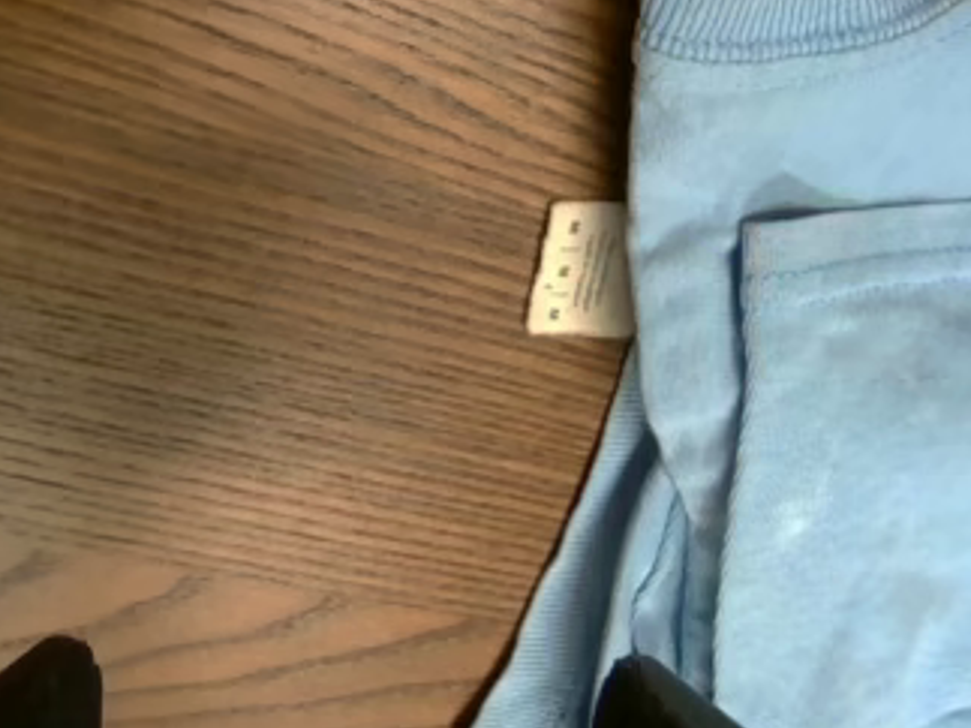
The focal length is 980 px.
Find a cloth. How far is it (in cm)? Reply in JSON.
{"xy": [942, 521], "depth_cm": 19.6}
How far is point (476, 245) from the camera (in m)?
0.18
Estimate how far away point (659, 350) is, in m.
0.17
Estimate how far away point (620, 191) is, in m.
0.18
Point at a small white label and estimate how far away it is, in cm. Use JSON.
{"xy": [581, 287], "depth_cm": 18.6}
